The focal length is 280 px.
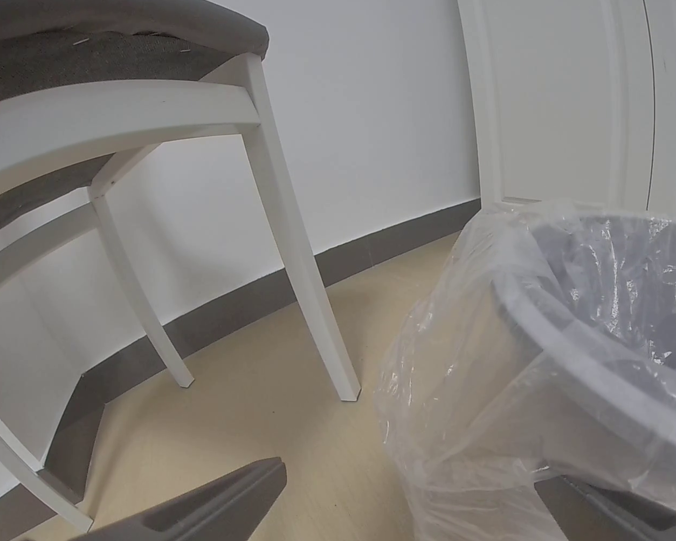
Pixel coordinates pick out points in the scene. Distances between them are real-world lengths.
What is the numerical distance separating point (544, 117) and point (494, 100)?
0.132m

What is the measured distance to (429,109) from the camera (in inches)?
29.76

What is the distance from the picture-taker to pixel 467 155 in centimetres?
85.4

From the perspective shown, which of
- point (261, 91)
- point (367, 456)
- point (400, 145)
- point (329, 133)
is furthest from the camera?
point (400, 145)

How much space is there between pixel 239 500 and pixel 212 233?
0.626 meters

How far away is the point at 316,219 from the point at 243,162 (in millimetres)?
217

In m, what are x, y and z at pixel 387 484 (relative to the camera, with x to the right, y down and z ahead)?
(0.042, 0.223, 0.234)

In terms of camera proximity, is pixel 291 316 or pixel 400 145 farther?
pixel 400 145

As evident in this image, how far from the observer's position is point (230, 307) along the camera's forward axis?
0.662 metres

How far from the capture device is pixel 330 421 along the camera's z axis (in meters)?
0.341

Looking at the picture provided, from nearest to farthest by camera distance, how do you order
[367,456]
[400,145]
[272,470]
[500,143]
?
[272,470] → [367,456] → [500,143] → [400,145]

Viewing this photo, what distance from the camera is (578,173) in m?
0.401

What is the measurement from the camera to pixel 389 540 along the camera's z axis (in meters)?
0.178

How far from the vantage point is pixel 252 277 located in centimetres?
67.3

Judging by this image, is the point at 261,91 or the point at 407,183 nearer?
the point at 261,91

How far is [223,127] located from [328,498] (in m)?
0.361

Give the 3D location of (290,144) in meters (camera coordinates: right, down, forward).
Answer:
(-0.116, -0.291, 0.644)

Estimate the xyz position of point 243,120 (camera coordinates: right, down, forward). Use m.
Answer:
(-0.082, -0.125, 0.224)

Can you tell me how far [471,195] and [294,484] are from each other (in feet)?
3.193

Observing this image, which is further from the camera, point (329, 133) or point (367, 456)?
point (329, 133)

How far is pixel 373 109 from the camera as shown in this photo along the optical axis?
0.693 metres

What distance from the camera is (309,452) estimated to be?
304mm

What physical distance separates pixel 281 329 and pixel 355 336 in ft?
0.623
